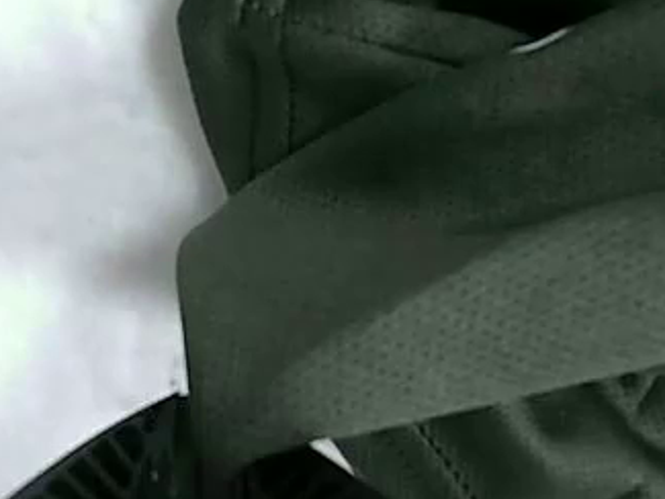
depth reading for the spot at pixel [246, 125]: 15 centimetres.
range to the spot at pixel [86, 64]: 15 centimetres.
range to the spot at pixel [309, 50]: 14 centimetres.
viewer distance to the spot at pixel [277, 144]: 15 centimetres.
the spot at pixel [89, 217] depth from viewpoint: 16 centimetres.
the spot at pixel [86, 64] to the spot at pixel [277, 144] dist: 3 centimetres.
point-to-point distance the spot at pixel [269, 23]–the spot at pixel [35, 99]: 4 centimetres.
